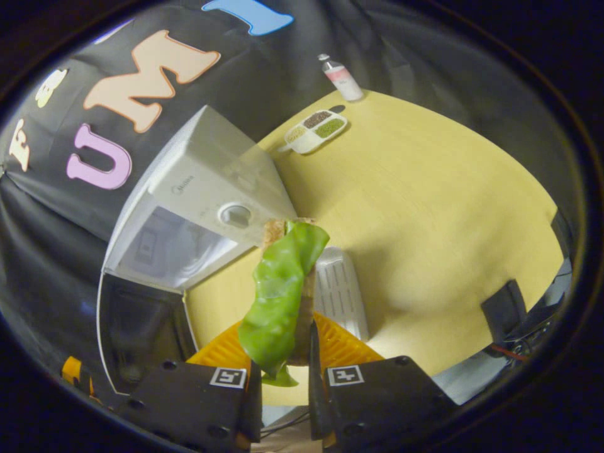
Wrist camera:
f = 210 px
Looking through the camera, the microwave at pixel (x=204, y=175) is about 199mm away.
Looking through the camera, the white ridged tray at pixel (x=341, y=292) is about 238mm away.
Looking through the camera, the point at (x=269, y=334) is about 87mm away.
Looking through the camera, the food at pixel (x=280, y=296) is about 101mm away.
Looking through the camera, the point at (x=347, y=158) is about 363mm away.
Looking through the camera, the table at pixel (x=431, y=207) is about 238mm away.
